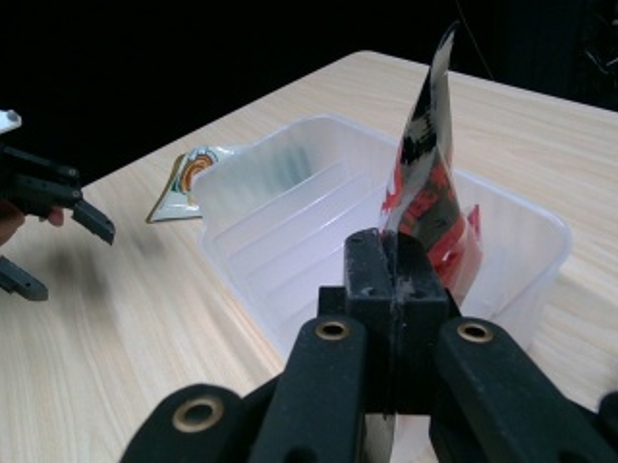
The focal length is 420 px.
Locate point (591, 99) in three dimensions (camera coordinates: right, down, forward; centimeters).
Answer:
(95.1, -44.5, 134.0)

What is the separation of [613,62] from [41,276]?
162.8cm

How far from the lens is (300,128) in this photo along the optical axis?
346mm

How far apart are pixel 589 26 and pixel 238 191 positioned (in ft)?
4.51

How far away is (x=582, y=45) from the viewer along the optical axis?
1.20 metres

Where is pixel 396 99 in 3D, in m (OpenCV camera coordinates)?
(0.113, -0.170, 0.531)

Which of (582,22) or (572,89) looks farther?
(572,89)

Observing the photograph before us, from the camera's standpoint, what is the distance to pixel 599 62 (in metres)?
1.29

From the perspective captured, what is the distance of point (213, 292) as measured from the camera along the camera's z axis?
357 mm

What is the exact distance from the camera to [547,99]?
44.7 cm

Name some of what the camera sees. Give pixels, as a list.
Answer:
- packet [425,182]

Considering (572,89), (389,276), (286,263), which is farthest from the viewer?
(572,89)

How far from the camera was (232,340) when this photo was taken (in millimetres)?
315

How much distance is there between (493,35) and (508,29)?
0.06 metres

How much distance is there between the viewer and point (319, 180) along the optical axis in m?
0.33

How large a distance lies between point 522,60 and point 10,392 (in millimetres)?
1501

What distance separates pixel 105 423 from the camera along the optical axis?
0.958 feet

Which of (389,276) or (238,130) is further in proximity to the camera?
(238,130)
